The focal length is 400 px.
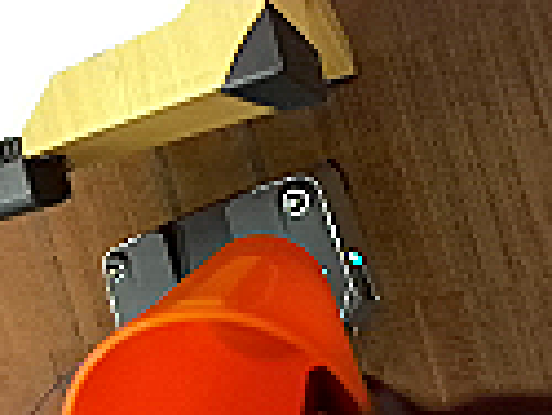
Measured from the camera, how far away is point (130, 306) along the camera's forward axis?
102.7cm

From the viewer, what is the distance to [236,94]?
325 mm

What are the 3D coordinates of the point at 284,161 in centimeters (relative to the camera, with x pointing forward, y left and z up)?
(112.2, -2.5, 13.1)

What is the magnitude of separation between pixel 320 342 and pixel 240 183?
1.07 metres

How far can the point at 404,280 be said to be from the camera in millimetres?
1028

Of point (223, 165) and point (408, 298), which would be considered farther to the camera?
point (223, 165)

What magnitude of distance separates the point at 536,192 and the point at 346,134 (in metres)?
0.45

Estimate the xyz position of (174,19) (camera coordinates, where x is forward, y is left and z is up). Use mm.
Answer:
(321, 82, 152)

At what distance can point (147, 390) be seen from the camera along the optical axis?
14.8cm

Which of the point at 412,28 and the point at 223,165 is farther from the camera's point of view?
the point at 223,165

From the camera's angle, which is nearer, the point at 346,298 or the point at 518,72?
the point at 346,298

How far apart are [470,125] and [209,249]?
68.1 cm

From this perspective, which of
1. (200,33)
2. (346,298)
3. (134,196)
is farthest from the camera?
(134,196)

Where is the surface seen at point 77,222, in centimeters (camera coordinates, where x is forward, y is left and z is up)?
(147.9, 73.5, -5.8)

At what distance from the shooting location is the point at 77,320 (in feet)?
5.12

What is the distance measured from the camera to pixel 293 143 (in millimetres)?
1103

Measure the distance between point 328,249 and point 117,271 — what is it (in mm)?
579

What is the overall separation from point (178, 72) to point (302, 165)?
78.8 cm

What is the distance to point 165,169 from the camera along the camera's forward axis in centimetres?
128.6

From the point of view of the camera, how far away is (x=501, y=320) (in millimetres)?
949

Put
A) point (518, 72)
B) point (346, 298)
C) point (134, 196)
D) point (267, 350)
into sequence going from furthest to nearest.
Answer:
point (134, 196), point (518, 72), point (346, 298), point (267, 350)

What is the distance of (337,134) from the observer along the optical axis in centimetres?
104.8

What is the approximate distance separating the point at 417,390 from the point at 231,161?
32.07 inches
